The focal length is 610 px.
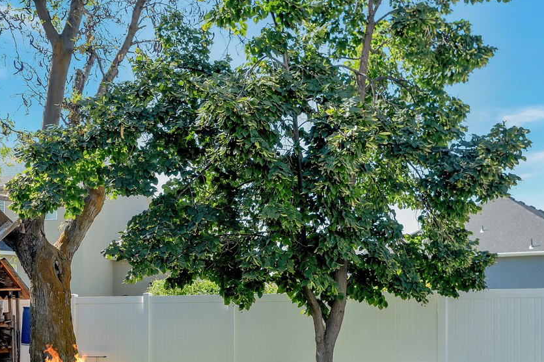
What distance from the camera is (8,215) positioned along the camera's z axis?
12.8 meters

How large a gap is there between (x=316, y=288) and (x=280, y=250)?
732 millimetres

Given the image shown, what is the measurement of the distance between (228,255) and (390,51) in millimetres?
4364

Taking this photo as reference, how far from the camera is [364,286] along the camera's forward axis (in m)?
8.60

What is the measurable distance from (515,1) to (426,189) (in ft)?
12.5

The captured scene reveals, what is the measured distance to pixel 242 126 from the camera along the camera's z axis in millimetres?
6900

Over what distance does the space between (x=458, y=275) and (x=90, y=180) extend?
18.1 feet

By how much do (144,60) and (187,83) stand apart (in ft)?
3.25

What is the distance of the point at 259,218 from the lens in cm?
783

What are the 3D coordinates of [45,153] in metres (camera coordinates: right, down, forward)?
(-3.04, -0.32, 8.16)

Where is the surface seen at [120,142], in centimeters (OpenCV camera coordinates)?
(-198, -46, 798)

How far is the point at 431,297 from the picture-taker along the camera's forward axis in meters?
9.95

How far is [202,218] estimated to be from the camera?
308 inches

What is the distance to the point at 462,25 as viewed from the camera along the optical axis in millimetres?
9502

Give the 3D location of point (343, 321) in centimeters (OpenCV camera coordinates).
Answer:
(124, 249, 1035)

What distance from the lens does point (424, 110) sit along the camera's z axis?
9.25 meters

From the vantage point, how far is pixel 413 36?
9.23 metres

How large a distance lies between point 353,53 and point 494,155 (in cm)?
313
